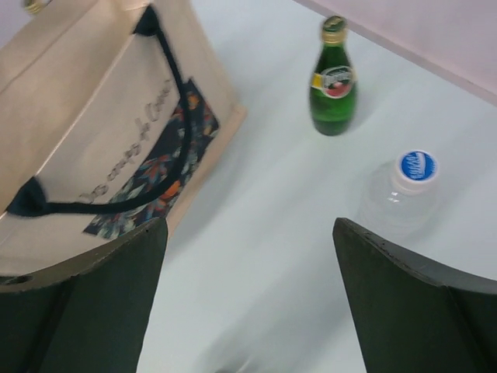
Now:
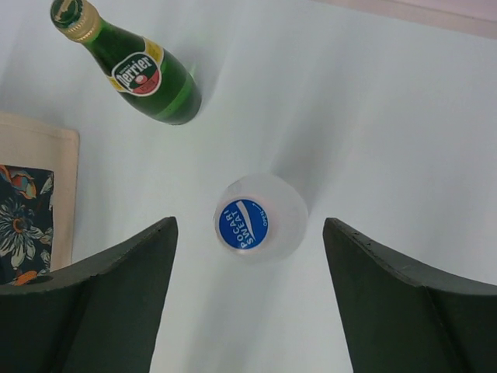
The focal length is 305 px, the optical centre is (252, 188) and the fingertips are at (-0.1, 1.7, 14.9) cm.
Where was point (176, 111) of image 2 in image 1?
[333, 122]
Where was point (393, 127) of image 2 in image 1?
out of view
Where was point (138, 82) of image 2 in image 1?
[335, 86]
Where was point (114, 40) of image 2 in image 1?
[341, 54]
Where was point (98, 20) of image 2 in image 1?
[343, 40]
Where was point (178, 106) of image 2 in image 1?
[338, 118]
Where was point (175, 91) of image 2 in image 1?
[344, 106]
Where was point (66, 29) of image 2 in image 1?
[326, 32]
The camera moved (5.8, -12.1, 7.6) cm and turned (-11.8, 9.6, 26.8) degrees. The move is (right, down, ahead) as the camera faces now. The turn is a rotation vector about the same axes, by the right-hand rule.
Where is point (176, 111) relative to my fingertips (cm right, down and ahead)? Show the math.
Same point in image 1: (333, 122)
Lens distortion: small
Corrected for the turn = (333, 122) rotated by (11.8, -9.6, -26.8) degrees = (231, 36)
Shift in y = 36 - 111 = -75 px
Pixels from centre = 36 - 188 = -152 px
Depth = (focal length * move down - pixels from centre * move ahead) / shift = (305 * (-12.1) - (-152) * 7.6) / (-75) = (-3690.5 - (-1155.2)) / (-75) = -2535.3 / (-75) = 33.8 cm
Right of the camera = (x - centre x) * depth / focal length = (176 - 252) * 33.8 / 305 = -8.4 cm
Down from the camera = (y - centre y) * depth / focal length = (111 - 188) * 33.8 / 305 = -8.5 cm
From the fingertips = (right, down, depth) - fingertips = (-8.4, -8.5, 33.8) - (-0.1, 1.7, 14.9) = (-8.3, -10.2, 18.9) cm
If I closed now, would that point be between the fingertips? no
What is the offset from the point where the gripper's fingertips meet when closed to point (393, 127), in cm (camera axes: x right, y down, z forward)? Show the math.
Same point in image 1: out of view, so can't triangulate
Depth ~ 33.6 cm
Right of the camera ~ 15.7 cm
Down from the camera ~ -6.7 cm
From the fingertips = (right, down, depth) - fingertips = (15.7, -6.7, 33.6) - (-0.1, 1.7, 14.9) = (15.8, -8.4, 18.7) cm
If I closed now, would that point be between the fingertips? no
